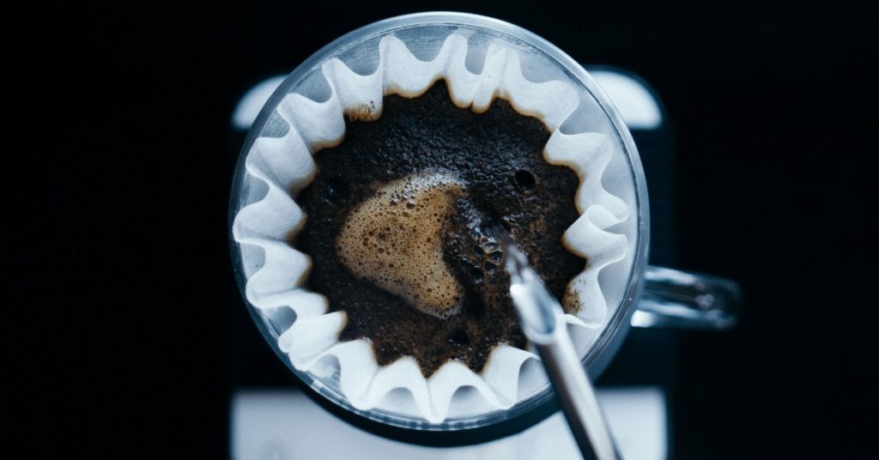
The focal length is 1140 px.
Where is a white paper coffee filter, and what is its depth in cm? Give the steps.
Position in the image: (366, 103)
Edge pixels: (246, 293), (619, 152)
Size in the image = sqrt((619 - 246)^2 + (293 - 152)^2) = 399 px
Real size: about 10.3 cm
Depth = focal length * real size / size in the image = 1140 * 10.3 / 399 = 29.4 cm
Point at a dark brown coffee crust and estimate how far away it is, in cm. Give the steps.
Position in the image: (469, 250)
Edge pixels: (373, 350), (508, 105)
Size in the image = sqrt((508 - 373)^2 + (350 - 105)^2) = 280 px
Real size: about 7.5 cm
Depth = focal length * real size / size in the image = 1140 * 7.5 / 280 = 30.5 cm
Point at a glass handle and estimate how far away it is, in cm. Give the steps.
Position in the image: (687, 301)
Edge pixels: (638, 299), (740, 303)
Size in the image = sqrt((740 - 638)^2 + (303 - 299)^2) = 102 px
Real size: about 2.8 cm
Depth = focal length * real size / size in the image = 1140 * 2.8 / 102 = 31.3 cm
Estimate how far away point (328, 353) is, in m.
0.29
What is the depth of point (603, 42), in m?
0.35
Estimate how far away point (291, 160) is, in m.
0.30
